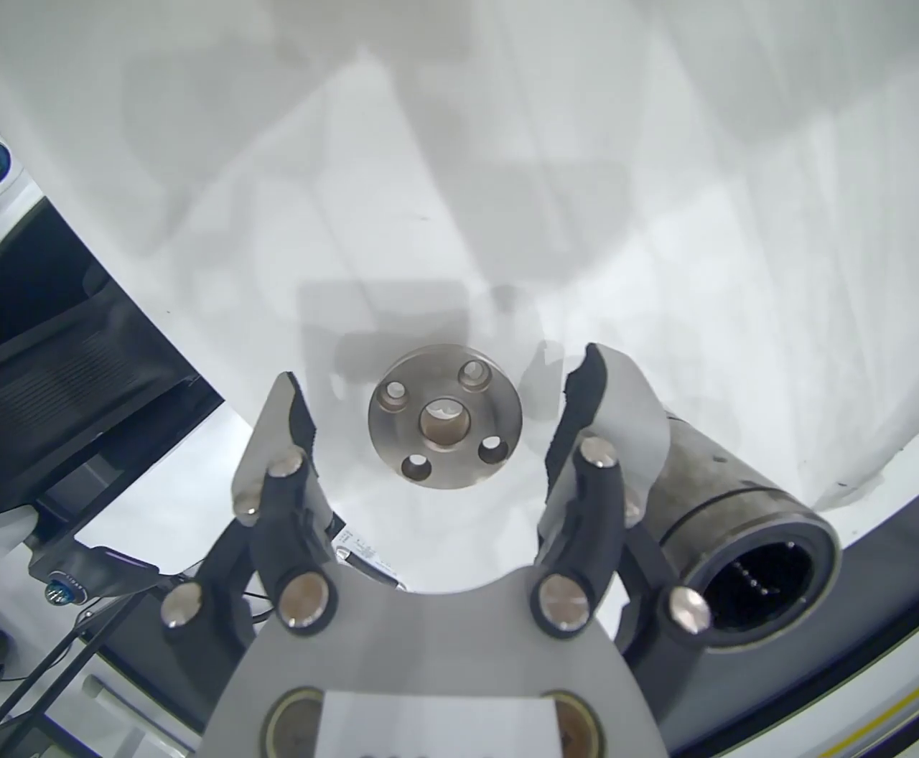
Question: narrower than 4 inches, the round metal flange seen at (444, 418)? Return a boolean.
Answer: True

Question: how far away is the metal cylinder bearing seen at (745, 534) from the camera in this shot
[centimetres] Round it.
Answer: Around 8 centimetres

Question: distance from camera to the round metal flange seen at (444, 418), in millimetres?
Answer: Around 121 millimetres

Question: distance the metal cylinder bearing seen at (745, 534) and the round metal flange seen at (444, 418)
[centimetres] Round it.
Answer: Around 9 centimetres

